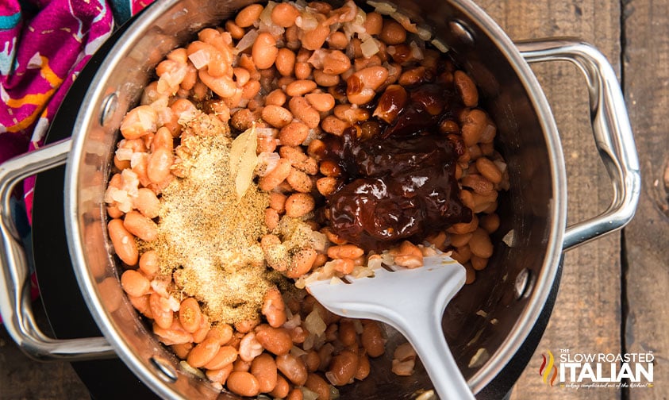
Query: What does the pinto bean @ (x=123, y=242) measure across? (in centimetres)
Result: Approximately 0.9 centimeters.
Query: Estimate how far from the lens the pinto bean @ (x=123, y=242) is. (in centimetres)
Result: 38.0 centimeters or so.
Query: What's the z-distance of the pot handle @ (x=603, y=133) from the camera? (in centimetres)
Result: 37.5 centimeters, roughly.
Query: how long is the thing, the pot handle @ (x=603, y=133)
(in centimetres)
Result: Maybe 7.6 centimeters.
